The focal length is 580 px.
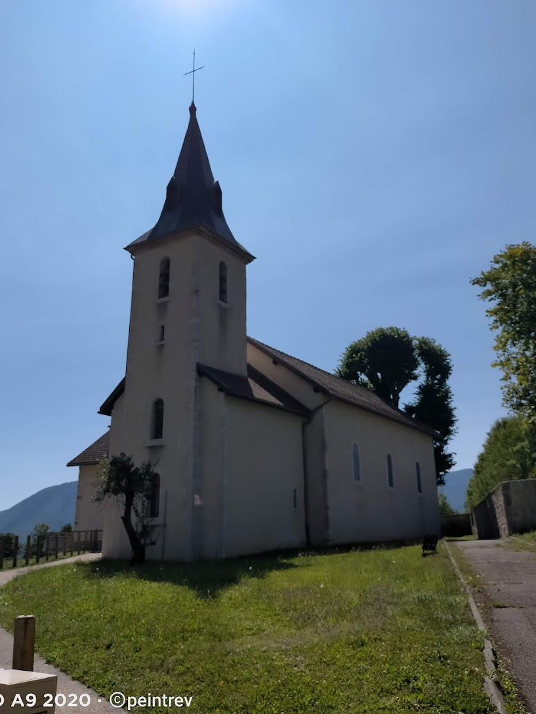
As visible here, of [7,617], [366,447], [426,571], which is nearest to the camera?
[7,617]

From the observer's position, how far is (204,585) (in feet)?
44.7

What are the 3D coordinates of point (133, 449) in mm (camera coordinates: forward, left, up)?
(21662, 5003, -3422)

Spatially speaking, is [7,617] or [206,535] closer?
[7,617]

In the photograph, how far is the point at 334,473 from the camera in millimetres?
25189

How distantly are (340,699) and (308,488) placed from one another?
61.6 feet

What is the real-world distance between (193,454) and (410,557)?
7562 millimetres

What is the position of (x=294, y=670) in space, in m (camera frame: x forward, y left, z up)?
(7.11, -0.31, -3.70)

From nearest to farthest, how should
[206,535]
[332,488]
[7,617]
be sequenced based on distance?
[7,617]
[206,535]
[332,488]

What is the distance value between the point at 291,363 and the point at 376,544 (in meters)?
8.83

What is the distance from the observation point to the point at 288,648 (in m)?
8.02

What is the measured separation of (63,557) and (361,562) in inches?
516

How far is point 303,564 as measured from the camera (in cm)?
1721

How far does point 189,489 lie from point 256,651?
1191 centimetres

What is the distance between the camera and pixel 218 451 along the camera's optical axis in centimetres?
1991

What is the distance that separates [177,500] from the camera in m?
19.9

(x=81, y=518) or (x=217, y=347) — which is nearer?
(x=217, y=347)

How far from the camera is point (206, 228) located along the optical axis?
23085mm

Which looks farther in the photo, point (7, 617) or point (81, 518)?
point (81, 518)

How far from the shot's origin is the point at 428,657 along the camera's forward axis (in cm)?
708

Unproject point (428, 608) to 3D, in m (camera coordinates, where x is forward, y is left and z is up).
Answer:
(9.73, -2.58, -4.05)

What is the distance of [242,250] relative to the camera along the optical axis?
82.8ft

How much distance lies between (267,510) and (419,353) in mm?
26915
